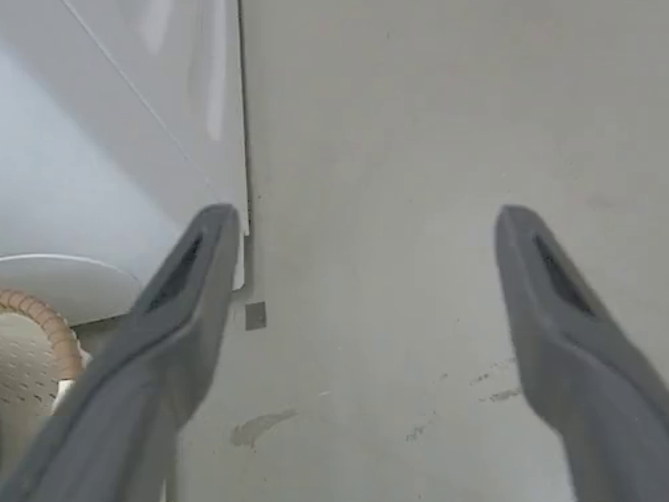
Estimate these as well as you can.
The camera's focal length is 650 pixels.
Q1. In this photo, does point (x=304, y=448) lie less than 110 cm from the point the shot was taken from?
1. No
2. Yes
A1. 2

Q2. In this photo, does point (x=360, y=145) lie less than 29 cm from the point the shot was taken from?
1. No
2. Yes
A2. 1

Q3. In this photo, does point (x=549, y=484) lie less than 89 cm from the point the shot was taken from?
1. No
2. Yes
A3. 2

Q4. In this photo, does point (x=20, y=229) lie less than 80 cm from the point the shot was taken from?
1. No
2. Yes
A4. 2

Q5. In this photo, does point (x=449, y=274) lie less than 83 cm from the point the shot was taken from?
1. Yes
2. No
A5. 1

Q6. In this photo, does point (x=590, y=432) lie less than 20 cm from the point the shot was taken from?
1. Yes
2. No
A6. 1

